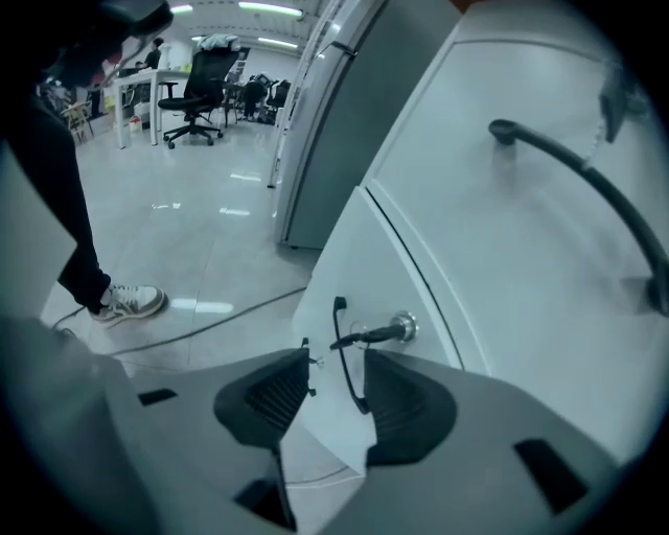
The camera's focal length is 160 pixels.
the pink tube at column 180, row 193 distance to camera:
Not visible.
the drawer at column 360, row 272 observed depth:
0.16 m.
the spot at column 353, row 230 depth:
0.18 m.
